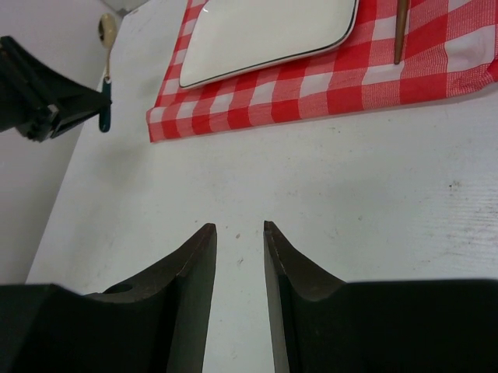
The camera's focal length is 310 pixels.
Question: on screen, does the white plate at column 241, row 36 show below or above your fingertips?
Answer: Above.

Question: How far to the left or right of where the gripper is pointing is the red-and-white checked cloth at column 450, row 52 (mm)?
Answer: Right 157 millimeters.

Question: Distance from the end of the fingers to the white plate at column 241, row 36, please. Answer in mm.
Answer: 335 millimeters.

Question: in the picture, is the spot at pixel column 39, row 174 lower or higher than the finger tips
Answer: Higher.

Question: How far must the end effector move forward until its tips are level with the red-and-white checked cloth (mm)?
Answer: 145 millimeters.

